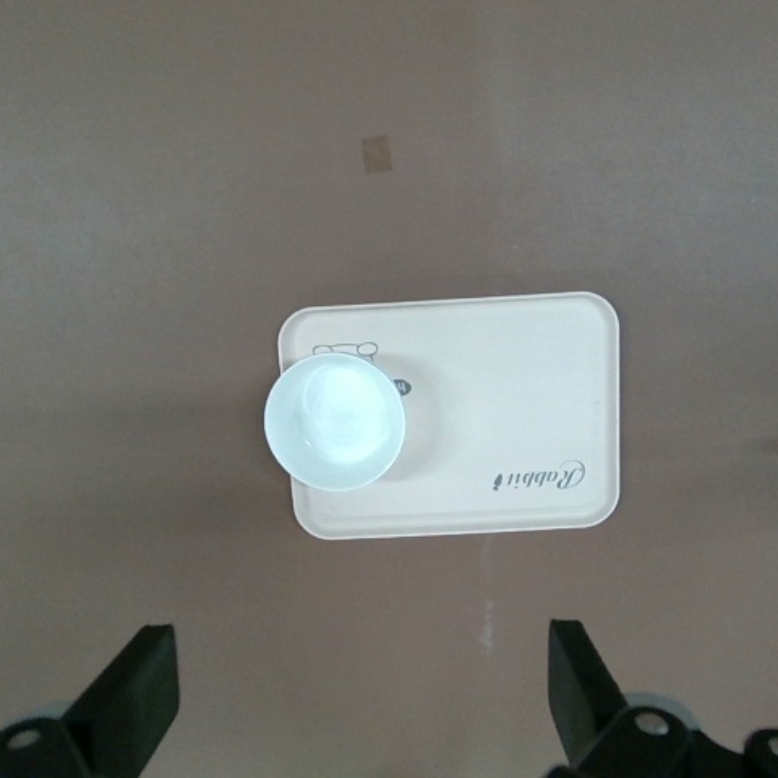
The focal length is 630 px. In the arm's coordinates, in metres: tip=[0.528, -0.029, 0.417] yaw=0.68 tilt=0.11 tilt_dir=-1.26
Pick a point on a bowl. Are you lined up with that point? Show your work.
Bowl: pixel (337, 423)
Where the gripper would land: (412, 375)
Offset right in the picture ~ -0.068 m
Offset up in the picture ~ -0.041 m
Picture right, in the arm's axes = (cos(yaw), sin(yaw)) = (cos(0.68), sin(0.68)) = (0.778, 0.629)
Picture up, in the arm's axes = (-sin(yaw), cos(yaw)) = (-0.629, 0.778)
Move = offset right * picture right + offset up * picture up = -0.068 * (0.778, 0.629) + (-0.041) * (-0.629, 0.778) = (-0.027, -0.075) m
Target = tip + move = (0.528, -0.029) + (-0.027, -0.075) = (0.501, -0.104) m
Distance to move = sqrt((-0.027)**2 + (-0.075)**2) = 0.080 m
Lined up (within 0.02 m)? 0.080 >= 0.02, so no
